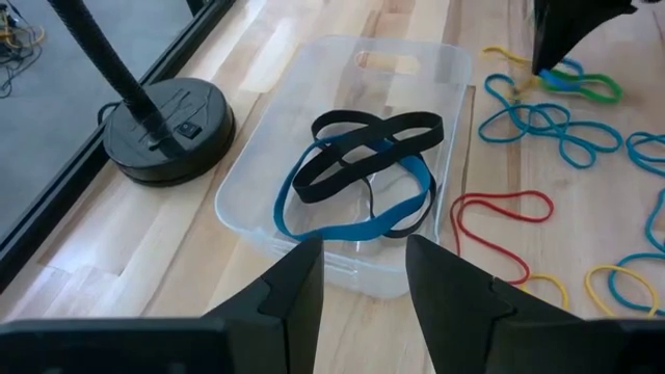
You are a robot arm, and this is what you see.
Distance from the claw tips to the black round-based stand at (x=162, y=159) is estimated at 26 cm.
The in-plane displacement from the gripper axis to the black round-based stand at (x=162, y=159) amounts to 17 cm left and 2 cm down.
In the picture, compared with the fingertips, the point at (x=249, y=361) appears lower.
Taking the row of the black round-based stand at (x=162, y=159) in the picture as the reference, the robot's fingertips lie below it.
